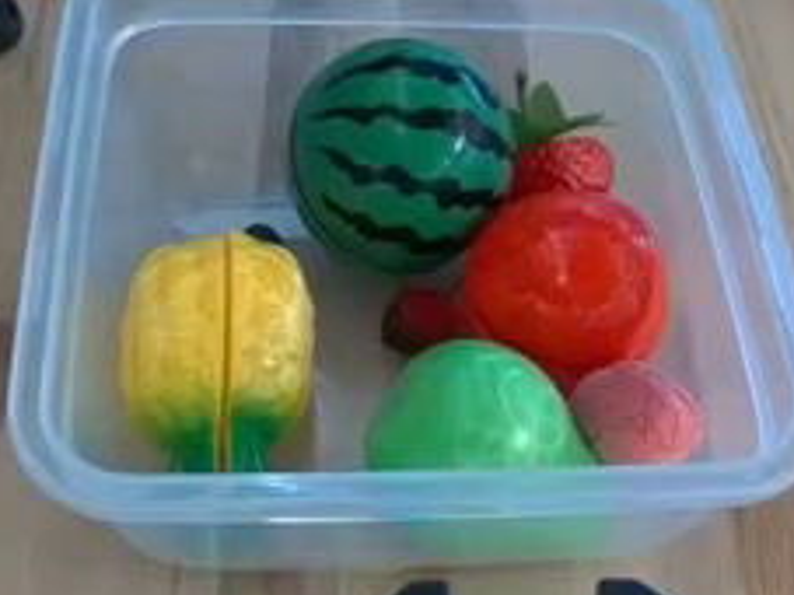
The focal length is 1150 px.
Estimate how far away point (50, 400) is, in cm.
23.2
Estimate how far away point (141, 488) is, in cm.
22.8
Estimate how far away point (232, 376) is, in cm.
26.7
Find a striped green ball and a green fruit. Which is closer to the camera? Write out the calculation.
Striped green ball: at (397, 117), depth ≈ 29.7 cm
Green fruit: at (473, 414), depth ≈ 25.4 cm
Depths: 25.4 < 29.7
Closer: green fruit
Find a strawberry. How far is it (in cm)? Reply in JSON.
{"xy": [561, 162], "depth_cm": 32.2}
